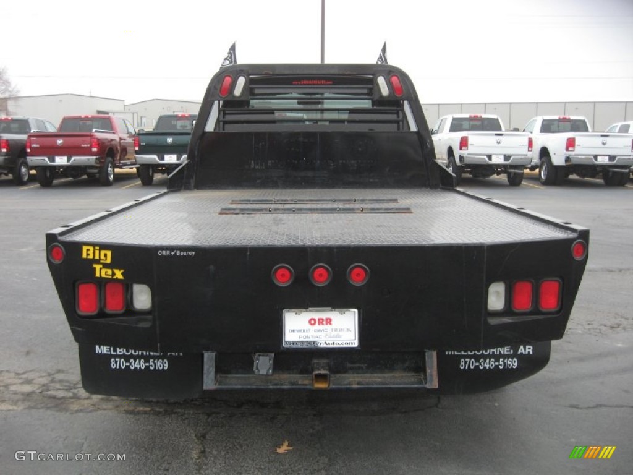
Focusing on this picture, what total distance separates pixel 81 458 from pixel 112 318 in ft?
2.75

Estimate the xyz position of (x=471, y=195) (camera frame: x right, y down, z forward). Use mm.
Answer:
(1101, -301, 4398)

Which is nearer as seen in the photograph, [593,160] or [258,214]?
[258,214]

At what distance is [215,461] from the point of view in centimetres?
301

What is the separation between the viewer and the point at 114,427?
11.1 ft

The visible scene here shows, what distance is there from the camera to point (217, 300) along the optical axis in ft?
8.63

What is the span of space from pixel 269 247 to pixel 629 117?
147ft

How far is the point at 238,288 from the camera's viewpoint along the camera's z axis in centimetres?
262

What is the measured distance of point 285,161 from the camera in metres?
4.88

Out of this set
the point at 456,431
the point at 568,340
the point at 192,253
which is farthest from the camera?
the point at 568,340

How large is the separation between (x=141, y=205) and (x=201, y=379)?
1438 mm

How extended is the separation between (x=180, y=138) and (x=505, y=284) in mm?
13428

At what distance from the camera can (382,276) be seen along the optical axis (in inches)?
103

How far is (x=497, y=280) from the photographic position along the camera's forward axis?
2.65m

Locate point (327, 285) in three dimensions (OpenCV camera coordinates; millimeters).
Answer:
(46, 202, 2615)

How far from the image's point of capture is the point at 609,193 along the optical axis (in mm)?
15648

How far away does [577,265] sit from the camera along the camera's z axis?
8.87 feet

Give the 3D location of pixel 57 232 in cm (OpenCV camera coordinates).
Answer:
(-112, -2, 267)

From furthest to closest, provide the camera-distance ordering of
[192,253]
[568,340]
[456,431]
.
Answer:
1. [568,340]
2. [456,431]
3. [192,253]

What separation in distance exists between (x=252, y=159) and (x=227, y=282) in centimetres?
238

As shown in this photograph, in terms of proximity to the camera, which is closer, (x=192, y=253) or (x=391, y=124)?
(x=192, y=253)

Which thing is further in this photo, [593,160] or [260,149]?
[593,160]

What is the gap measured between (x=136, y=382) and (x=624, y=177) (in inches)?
680
